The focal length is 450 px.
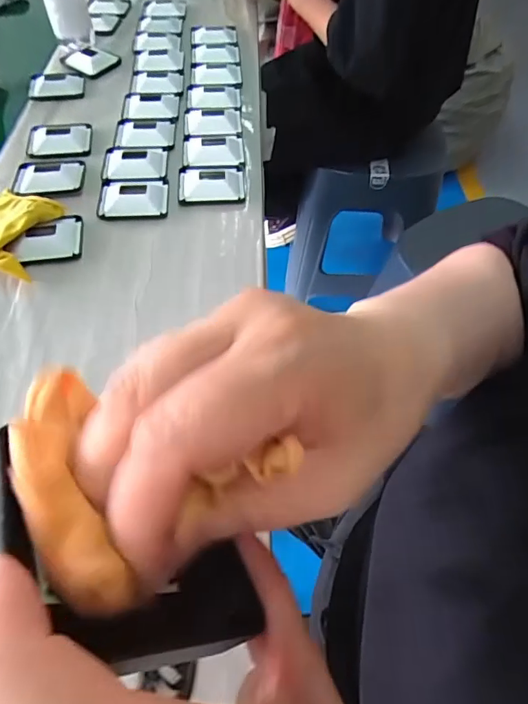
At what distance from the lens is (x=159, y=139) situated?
0.58 m

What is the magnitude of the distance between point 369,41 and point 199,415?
1305mm

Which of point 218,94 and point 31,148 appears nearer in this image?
point 31,148

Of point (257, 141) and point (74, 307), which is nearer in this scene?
point (74, 307)

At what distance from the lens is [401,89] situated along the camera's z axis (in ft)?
4.69

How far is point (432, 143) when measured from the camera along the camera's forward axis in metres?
1.75

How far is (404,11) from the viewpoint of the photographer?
1.11 metres

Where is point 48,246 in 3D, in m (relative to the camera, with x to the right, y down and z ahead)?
(-0.225, -0.109, 0.456)

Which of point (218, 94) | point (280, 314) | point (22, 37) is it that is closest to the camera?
point (280, 314)

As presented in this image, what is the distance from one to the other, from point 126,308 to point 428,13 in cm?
128.8

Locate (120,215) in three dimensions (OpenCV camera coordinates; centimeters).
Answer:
(-16.2, -15.4, 49.5)

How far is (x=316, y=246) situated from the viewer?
120.8cm

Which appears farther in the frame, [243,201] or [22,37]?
[22,37]

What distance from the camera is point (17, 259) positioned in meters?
0.44

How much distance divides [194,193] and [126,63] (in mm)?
337

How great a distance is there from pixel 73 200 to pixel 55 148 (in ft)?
0.34

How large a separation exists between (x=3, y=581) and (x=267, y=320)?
0.257 ft

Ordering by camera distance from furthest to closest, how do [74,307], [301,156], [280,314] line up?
1. [301,156]
2. [74,307]
3. [280,314]

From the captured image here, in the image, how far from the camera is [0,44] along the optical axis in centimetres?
88.4

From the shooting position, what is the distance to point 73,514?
10.3cm

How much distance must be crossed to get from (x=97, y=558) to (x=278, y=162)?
4.129ft

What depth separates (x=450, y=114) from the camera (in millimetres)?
1671

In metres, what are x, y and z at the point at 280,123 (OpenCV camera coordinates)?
(0.041, -0.568, 1.109)
